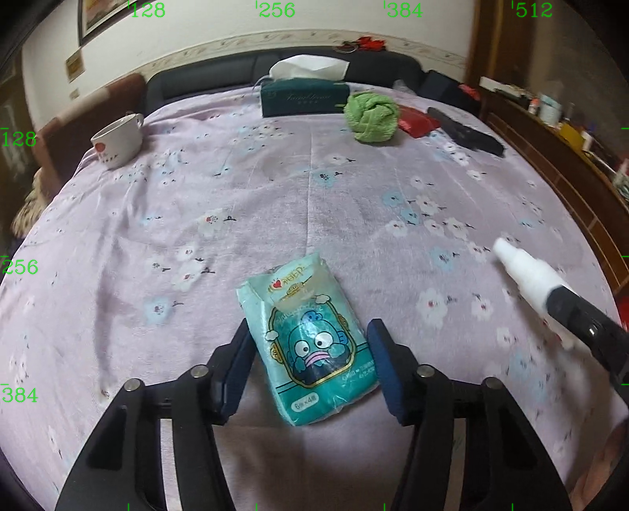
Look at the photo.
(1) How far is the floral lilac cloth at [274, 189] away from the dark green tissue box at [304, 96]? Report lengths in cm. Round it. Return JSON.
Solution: {"value_cm": 22}
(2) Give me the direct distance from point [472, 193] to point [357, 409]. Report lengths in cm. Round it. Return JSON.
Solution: {"value_cm": 24}
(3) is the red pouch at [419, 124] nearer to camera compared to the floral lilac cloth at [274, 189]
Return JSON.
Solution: {"value": false}
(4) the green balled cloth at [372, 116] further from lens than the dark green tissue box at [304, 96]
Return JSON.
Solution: {"value": false}
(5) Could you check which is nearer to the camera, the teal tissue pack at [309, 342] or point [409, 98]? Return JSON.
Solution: {"value": "teal tissue pack at [309, 342]"}
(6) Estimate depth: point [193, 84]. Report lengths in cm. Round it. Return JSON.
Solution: {"value_cm": 104}
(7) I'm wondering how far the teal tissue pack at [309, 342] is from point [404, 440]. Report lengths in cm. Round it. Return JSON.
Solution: {"value_cm": 7}
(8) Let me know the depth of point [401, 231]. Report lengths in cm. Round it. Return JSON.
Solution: {"value_cm": 18}
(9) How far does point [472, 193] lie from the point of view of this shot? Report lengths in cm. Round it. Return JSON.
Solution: {"value_cm": 22}
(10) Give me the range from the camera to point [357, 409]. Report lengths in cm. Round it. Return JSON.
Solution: {"value_cm": 10}
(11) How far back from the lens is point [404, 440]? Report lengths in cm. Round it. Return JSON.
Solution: {"value_cm": 9}
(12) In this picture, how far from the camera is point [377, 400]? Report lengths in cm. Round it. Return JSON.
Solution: {"value_cm": 10}
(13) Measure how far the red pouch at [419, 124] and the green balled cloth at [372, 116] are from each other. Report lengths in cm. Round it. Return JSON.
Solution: {"value_cm": 12}
